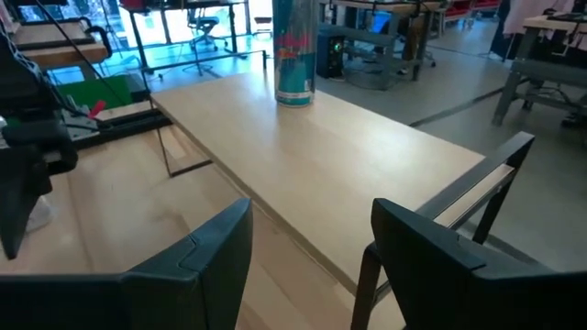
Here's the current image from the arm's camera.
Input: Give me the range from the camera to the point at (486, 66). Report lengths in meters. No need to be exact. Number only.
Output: 3.91
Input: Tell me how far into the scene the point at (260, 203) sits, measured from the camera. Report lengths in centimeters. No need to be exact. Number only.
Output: 23
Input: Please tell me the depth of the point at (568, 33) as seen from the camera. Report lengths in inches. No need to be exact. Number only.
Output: 78
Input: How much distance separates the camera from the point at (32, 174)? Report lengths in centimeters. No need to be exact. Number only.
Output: 24
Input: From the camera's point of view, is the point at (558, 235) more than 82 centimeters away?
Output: Yes
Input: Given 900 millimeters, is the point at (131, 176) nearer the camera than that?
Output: Yes
